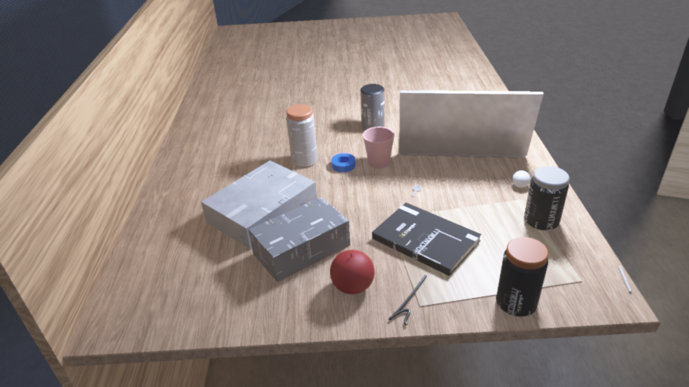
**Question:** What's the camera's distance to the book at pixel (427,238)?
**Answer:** approximately 109.6 centimetres

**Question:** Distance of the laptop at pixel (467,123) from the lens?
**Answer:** approximately 128.7 centimetres

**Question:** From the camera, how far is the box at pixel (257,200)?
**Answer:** approximately 116.2 centimetres

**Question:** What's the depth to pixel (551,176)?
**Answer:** approximately 107.5 centimetres

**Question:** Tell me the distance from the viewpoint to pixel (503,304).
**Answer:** approximately 94.2 centimetres

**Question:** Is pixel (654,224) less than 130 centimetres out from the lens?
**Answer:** no

